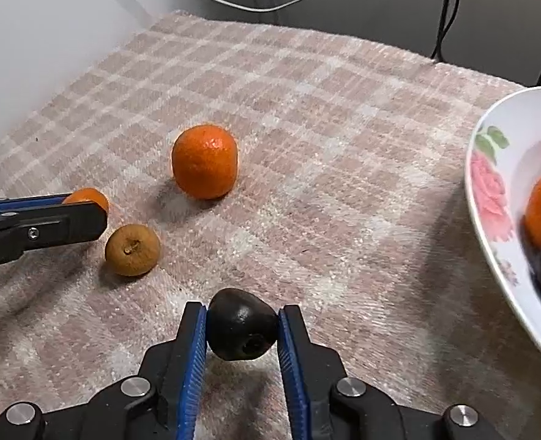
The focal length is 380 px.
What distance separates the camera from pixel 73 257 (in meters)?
0.187

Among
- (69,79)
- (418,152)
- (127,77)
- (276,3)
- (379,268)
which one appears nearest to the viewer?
(379,268)

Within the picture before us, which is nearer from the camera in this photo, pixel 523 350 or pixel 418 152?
pixel 523 350

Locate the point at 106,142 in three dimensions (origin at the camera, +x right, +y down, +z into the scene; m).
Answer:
(-0.119, -0.057, 0.252)

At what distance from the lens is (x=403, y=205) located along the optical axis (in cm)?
17.3

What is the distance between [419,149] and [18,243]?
201 millimetres

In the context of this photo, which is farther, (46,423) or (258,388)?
(258,388)

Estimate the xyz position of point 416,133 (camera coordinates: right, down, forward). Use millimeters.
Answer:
(85, -49, 202)

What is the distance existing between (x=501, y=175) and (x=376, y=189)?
6.3cm

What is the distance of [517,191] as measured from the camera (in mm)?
145

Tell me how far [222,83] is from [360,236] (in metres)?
0.169

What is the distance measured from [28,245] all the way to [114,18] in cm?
33.8

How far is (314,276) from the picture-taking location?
15.9 cm

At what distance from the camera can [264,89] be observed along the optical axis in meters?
0.252

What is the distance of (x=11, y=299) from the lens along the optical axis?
0.574 feet

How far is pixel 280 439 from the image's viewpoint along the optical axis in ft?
0.382

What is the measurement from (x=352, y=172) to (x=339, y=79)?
0.091 m

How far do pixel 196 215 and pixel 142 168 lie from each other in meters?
0.060

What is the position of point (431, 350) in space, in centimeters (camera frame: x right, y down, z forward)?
(6.2, 4.9, 12.8)

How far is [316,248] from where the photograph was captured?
168mm

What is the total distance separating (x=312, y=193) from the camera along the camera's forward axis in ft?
0.616

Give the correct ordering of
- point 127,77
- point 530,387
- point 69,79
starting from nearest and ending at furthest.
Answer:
point 530,387, point 127,77, point 69,79

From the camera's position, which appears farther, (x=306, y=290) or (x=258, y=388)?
(x=306, y=290)
